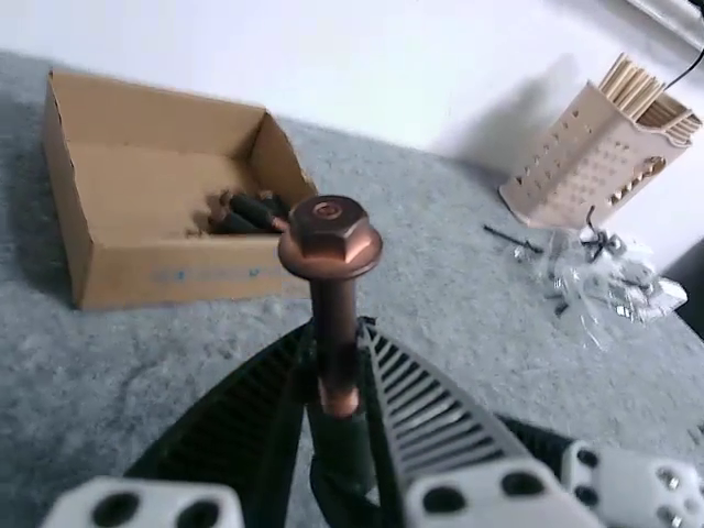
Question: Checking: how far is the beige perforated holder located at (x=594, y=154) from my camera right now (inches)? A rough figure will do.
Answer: About 21 in.

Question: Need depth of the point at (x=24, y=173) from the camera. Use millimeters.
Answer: The point at (x=24, y=173) sits about 300 mm away.

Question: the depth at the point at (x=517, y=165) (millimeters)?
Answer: It's roughly 686 mm from the lens.

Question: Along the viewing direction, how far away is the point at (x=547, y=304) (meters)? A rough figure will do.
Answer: I'd estimate 0.49 m.

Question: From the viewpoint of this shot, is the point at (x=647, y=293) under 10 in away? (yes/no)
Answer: No

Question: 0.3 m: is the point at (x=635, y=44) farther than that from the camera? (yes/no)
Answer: Yes

